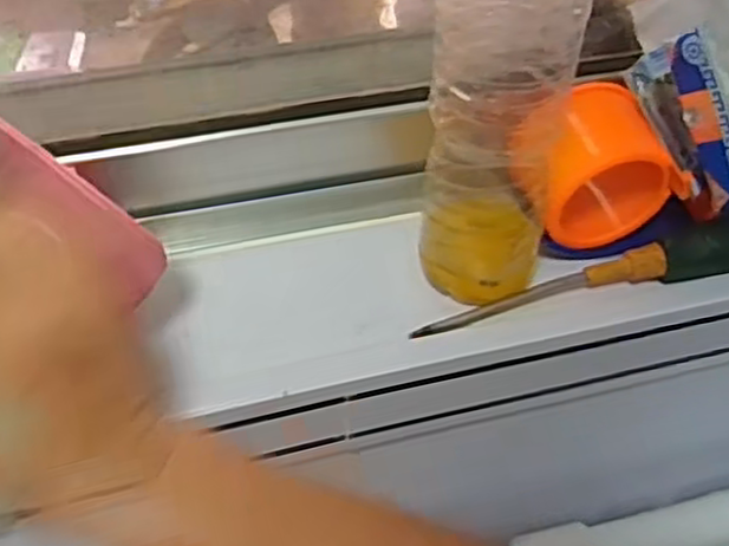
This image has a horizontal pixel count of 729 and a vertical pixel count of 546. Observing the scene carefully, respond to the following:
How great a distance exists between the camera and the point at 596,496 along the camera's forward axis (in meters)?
0.651

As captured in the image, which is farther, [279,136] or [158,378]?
[279,136]

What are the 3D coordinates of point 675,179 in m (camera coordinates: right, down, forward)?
(0.162, -0.049, 0.441)

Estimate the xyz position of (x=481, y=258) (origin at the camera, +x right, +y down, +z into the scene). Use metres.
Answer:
(0.061, -0.008, 0.445)

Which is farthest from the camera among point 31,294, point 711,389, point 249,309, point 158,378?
point 711,389

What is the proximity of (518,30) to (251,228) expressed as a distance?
0.196m

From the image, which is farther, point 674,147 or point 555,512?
point 555,512

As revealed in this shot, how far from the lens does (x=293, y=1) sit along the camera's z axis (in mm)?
2379

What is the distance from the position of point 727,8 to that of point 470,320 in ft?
0.703

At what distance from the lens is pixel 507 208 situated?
0.432 m

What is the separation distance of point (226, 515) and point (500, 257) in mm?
191

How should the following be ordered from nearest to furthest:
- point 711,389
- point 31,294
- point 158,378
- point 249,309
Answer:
point 31,294, point 158,378, point 249,309, point 711,389

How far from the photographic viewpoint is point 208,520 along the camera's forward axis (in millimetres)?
335

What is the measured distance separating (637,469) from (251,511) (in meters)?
0.400

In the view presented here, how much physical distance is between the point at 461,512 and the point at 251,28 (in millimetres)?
2005

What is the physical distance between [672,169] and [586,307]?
84mm

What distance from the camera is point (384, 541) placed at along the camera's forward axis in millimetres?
338

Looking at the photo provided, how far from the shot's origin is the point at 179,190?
1.594 feet

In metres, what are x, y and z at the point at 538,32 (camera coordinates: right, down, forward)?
(0.078, -0.108, 0.382)

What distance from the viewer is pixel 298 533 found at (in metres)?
0.335

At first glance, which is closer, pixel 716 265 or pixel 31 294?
pixel 31 294

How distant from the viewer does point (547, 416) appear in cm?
64.9

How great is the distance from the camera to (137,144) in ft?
1.533
